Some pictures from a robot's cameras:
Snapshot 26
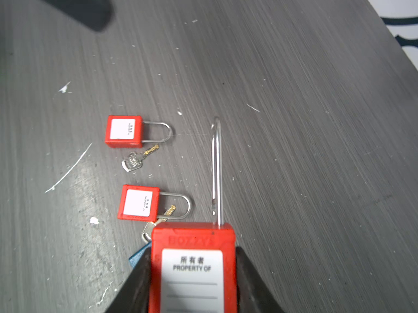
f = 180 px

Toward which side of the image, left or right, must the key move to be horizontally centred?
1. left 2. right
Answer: 2
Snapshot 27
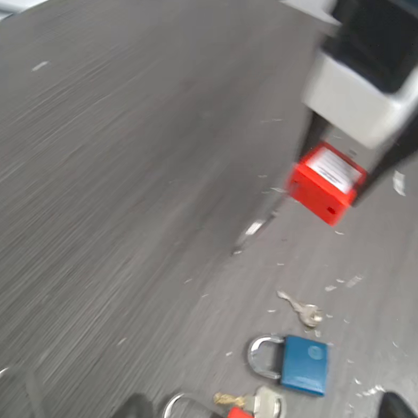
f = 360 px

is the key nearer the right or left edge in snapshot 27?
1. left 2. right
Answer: 2
